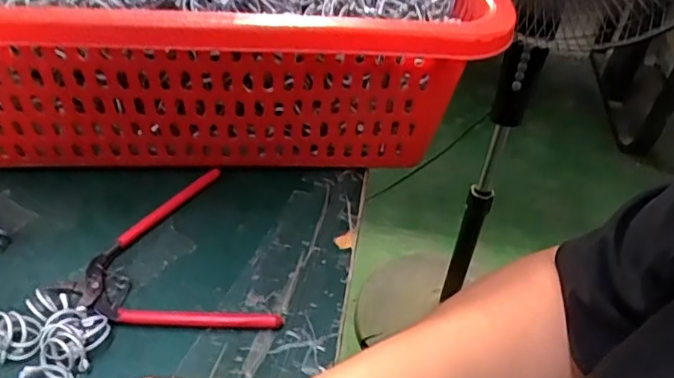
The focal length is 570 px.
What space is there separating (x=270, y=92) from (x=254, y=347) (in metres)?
0.17

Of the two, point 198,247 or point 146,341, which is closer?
point 146,341

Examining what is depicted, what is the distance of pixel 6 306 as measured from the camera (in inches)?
14.30

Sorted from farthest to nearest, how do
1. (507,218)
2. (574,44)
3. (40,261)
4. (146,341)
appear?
(507,218) > (574,44) > (40,261) > (146,341)

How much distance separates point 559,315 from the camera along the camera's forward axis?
0.30m

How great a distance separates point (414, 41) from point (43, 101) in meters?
0.26

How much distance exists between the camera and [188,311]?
36.4 cm

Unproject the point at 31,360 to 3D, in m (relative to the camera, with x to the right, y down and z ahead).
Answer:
(-0.176, 0.099, 0.330)

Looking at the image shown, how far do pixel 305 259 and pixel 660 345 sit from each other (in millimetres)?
241

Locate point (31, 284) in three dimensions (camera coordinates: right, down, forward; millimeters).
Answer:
(-200, 62, 375)

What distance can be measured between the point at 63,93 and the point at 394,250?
1.06 meters

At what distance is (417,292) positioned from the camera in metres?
1.24

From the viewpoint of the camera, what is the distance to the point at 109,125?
41.7 centimetres

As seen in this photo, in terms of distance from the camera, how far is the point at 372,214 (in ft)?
4.53

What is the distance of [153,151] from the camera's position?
0.44 metres

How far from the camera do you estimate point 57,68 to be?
37.6cm

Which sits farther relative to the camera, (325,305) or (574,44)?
(574,44)

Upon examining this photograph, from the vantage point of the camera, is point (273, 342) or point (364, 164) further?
point (364, 164)

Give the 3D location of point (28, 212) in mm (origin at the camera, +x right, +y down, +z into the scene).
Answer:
(-228, 17, 424)

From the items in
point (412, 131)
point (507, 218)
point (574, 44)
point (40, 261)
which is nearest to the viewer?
point (40, 261)

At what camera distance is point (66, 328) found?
0.33 metres

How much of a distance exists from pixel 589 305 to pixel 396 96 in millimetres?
204

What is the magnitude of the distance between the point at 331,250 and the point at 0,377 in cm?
21.6
